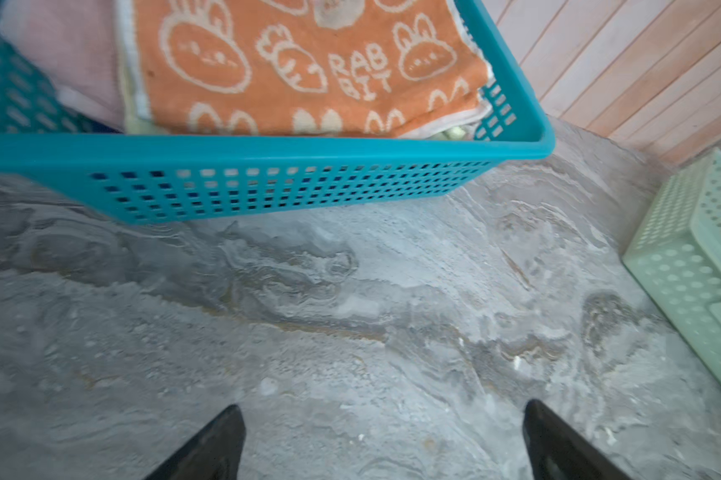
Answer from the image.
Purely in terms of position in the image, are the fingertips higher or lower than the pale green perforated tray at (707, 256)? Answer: In the image, the fingertips appear lower than the pale green perforated tray at (707, 256).
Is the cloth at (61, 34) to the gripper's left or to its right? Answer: From what I can see, left.
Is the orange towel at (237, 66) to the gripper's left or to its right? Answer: From what I can see, left.
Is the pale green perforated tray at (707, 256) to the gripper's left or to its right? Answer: From what I can see, right.
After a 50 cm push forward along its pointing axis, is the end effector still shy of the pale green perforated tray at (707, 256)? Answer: no
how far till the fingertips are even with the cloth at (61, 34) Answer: Around 11.5 cm forward.
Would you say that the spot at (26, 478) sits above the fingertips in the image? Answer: No.
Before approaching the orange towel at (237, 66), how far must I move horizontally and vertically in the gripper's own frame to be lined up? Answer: Move 9.5 cm left and 11.0 cm up.
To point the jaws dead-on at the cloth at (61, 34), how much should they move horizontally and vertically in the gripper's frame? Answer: It's 16.0 cm left and 11.9 cm up.
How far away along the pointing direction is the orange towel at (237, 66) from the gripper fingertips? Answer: About 16.2 cm, forward only.
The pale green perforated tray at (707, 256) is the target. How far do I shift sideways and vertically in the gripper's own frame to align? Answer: You'd move 36.6 cm right and 5.2 cm down.
